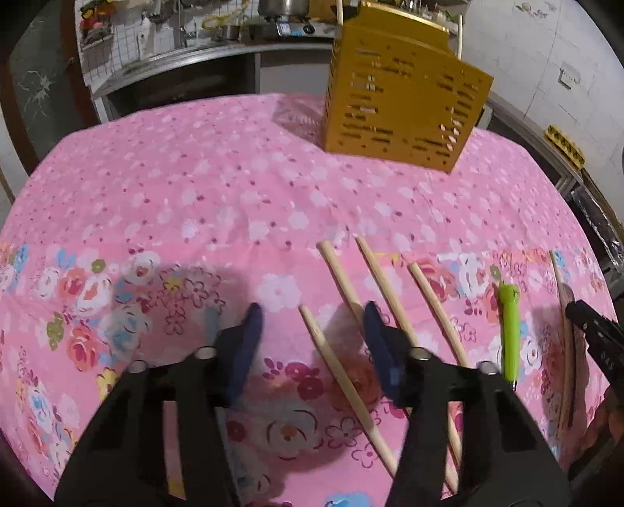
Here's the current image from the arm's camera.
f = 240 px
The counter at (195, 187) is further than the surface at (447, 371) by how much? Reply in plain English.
The counter at (195, 187) sits 11 centimeters further back.
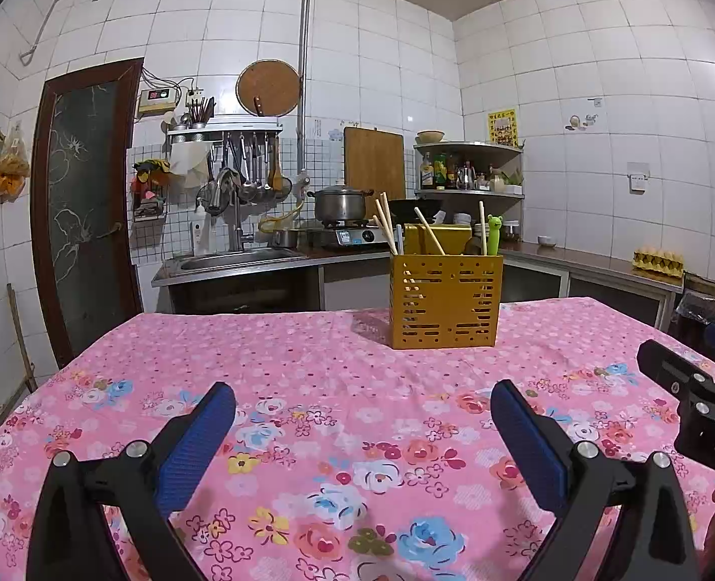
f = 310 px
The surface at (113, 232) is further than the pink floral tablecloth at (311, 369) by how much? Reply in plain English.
The surface at (113, 232) sits 82 centimeters further back.
